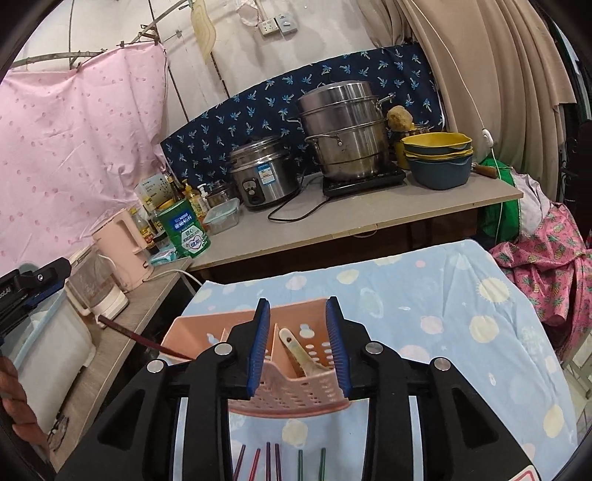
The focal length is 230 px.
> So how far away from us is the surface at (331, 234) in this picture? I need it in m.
0.565 m
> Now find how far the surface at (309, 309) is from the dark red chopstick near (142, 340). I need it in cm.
17.6 cm
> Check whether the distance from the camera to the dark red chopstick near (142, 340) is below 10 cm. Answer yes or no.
no
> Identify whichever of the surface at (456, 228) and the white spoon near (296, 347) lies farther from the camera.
the surface at (456, 228)
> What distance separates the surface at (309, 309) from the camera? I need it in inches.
8.5 in
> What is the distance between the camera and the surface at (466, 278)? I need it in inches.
12.8 in
